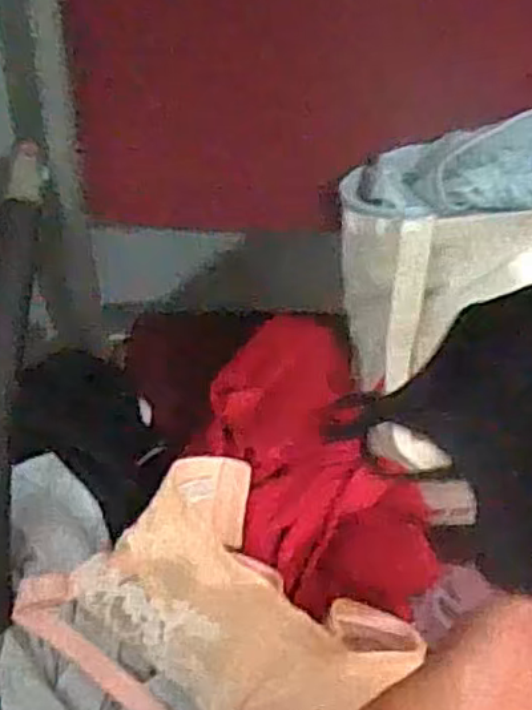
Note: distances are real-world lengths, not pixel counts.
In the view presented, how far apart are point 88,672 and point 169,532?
0.126 metres

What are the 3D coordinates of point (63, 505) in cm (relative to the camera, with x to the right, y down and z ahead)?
(-16.1, 12.0, 65.4)

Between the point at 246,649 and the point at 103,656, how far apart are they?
0.116 metres

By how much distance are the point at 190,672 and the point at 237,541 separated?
0.333 ft

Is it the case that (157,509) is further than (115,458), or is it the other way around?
(115,458)

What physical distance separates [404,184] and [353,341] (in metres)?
0.161

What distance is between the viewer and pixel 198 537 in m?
0.610

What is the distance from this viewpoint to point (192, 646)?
60.7 centimetres

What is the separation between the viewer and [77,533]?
0.642 meters

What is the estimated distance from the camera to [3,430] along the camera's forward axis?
611mm

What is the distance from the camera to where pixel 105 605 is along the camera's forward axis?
622 millimetres

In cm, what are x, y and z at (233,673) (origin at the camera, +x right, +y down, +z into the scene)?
(-2.4, 23.3, 60.4)

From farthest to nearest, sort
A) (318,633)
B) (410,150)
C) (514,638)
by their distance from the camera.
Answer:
(410,150) > (318,633) > (514,638)

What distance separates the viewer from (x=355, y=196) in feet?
2.217

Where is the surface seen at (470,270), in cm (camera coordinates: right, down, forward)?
(15.8, -6.5, 65.9)

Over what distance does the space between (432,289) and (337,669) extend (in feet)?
0.966

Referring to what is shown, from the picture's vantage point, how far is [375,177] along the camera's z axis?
659mm

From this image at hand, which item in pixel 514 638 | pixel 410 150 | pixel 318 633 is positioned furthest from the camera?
pixel 410 150

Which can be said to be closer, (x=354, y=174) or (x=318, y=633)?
(x=318, y=633)

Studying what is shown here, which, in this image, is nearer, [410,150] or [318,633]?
[318,633]

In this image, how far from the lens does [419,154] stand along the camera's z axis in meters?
0.662

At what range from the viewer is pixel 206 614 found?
1.971ft

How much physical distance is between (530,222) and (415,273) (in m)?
0.098
